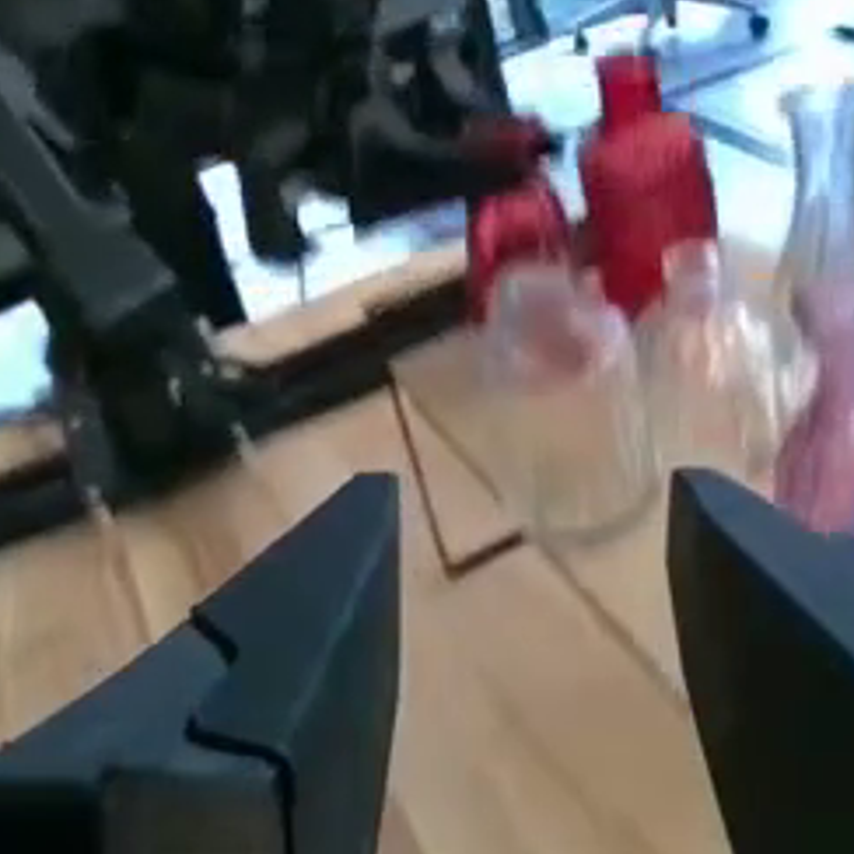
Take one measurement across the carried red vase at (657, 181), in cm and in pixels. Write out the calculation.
Actual size ~ 5.6 cm
Edges: (585, 190), (707, 175)
Size in pixels = sqrt((707 - 585)**2 + (190 - 175)**2) = 123 px
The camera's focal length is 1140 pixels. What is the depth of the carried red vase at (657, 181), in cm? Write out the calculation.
Depth = focal length * actual size / size in pixels = 1140 * 5.6 / 123 = 51.9 cm
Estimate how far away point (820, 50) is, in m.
3.494
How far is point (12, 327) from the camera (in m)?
1.072
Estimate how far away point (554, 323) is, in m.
0.395
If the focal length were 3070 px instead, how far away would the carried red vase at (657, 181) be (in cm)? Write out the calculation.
Depth = focal length * actual size / size in pixels = 3070 * 5.6 / 123 = 139.8 cm
